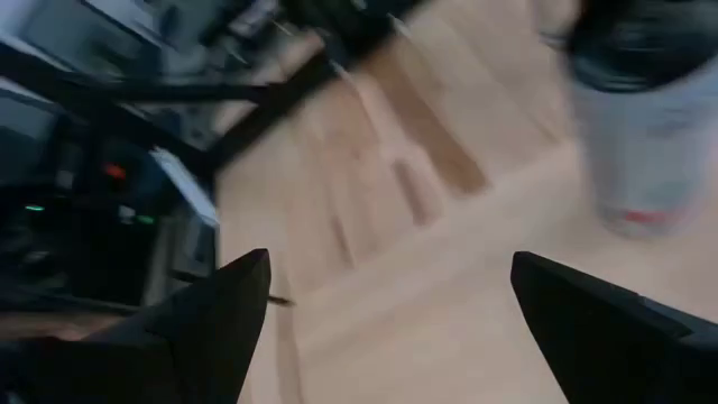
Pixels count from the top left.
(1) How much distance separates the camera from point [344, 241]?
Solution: 44.0 cm
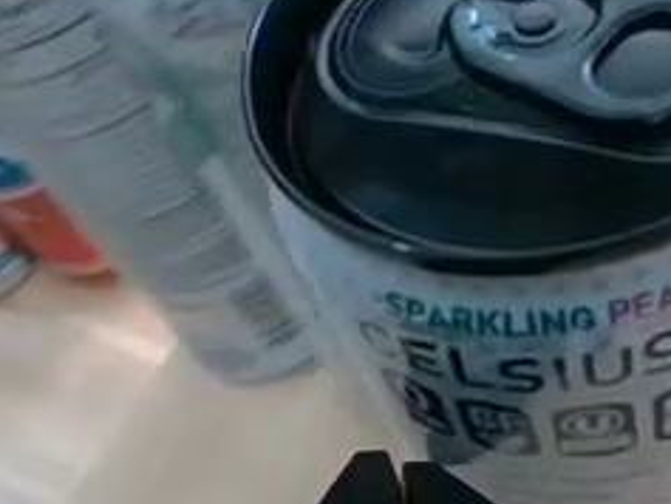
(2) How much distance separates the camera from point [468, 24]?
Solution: 10.2 cm
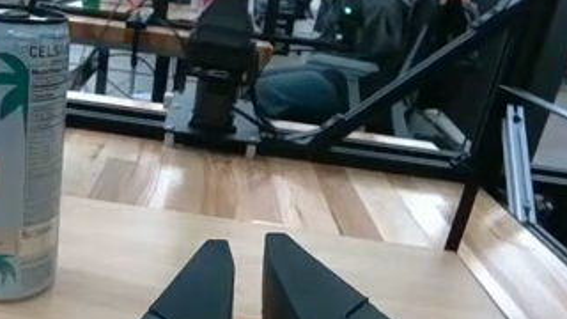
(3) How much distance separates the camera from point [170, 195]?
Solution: 59.6 cm
